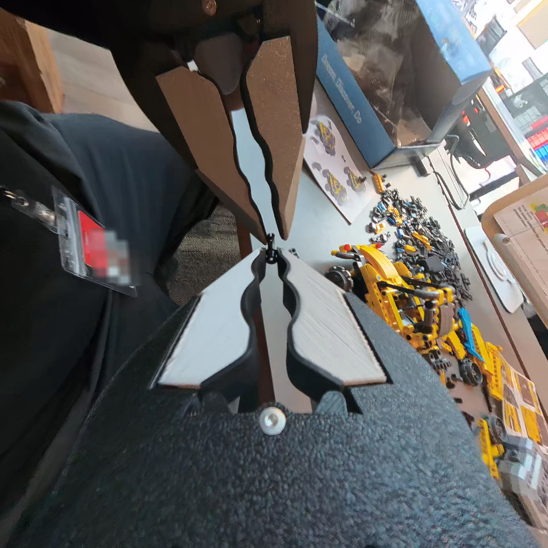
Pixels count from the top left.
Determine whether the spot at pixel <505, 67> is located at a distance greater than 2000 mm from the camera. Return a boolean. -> True
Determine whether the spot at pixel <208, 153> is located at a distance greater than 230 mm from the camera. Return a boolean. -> False
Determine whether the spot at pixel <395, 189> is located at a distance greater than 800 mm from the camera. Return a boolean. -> False
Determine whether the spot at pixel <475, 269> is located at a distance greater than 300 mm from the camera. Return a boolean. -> True
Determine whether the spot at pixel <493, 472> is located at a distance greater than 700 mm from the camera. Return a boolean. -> False
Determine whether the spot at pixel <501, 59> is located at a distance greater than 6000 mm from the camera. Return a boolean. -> False
